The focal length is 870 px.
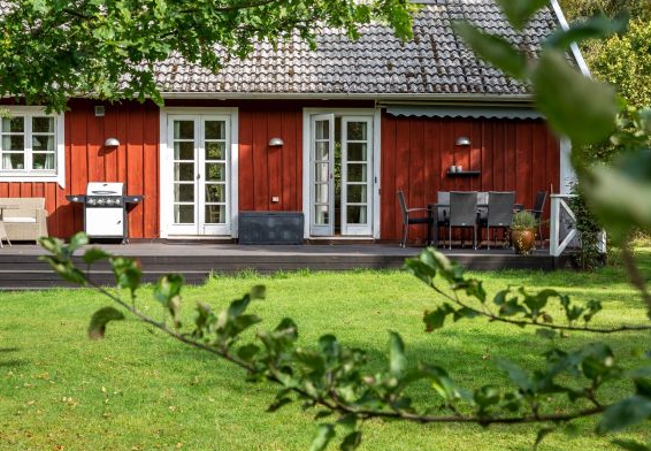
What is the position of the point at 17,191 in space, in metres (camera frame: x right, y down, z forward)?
(-5.20, -0.57, 14.64)

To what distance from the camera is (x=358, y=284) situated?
10.9m

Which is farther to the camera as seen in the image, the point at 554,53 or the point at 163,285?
the point at 163,285

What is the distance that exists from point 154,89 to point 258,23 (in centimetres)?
81

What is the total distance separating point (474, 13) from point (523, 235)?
5.45 m

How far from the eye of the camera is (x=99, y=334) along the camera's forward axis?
129cm

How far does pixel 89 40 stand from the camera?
17.4ft

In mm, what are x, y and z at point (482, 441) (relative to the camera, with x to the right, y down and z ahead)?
(855, 1175, 4762)

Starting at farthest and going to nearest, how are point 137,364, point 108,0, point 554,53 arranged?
point 137,364, point 108,0, point 554,53

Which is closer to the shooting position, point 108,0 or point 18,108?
point 108,0

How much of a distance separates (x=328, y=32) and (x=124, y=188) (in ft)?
15.3

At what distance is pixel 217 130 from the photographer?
14.9 meters

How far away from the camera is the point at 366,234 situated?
14.9 meters

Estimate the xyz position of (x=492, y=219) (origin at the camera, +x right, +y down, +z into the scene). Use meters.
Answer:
(2.56, -0.10, 13.39)

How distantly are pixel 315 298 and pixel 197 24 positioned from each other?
16.5ft

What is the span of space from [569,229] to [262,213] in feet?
16.1

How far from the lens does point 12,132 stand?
14647 millimetres

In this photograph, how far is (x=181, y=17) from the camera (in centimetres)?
525

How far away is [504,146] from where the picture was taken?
49.1 ft

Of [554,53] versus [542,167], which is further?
[542,167]

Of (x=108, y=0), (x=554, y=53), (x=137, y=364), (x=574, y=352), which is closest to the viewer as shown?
(x=554, y=53)

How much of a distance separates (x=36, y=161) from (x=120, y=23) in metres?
10.4

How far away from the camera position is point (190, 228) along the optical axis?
14835 mm
